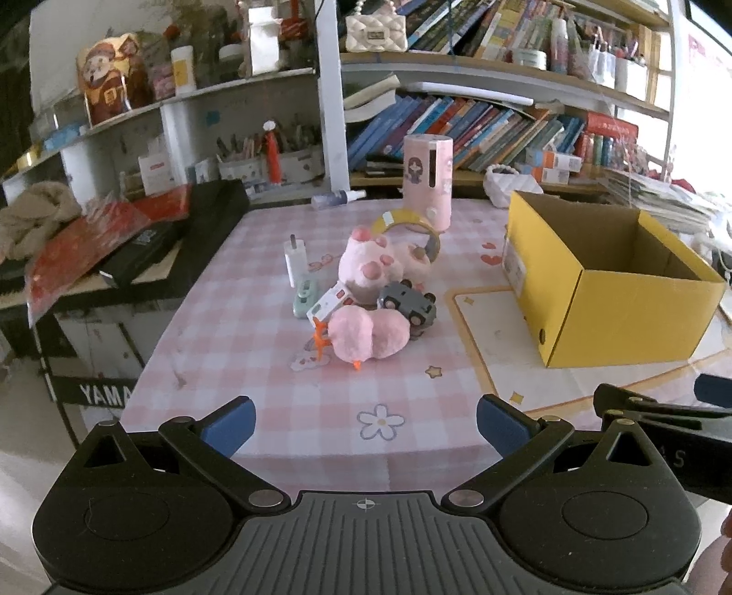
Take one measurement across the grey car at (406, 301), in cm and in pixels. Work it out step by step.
Physical size ~ 6.1 cm
Opposite edges: (387, 286), (433, 323)
Size in the image = sqrt((433 - 387)**2 + (323 - 286)**2) = 59 px
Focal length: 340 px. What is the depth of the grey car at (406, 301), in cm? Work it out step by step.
Distance from the camera = focal length * physical size / size in the image = 340 * 6.1 / 59 = 35.2 cm
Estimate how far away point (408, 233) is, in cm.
57.3
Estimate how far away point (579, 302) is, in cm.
26.4
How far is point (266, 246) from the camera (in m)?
0.563
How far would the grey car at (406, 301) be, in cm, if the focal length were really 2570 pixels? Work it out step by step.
Distance from the camera = focal length * physical size / size in the image = 2570 * 6.1 / 59 = 265.7 cm
